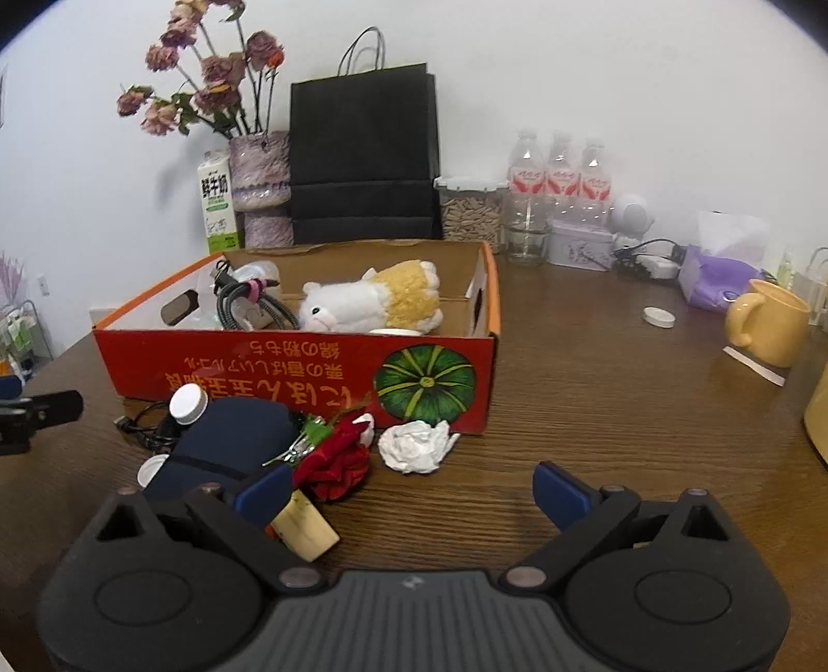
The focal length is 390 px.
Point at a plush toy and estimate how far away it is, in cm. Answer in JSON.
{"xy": [378, 303], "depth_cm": 29.7}
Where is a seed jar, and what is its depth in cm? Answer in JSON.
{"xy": [471, 212], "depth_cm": 58.1}
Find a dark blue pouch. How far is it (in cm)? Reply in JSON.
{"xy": [233, 440], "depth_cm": 19.9}
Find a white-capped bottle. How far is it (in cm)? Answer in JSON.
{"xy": [189, 403], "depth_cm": 23.5}
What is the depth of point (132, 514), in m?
0.067
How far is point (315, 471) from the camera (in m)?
0.177
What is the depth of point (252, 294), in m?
0.327
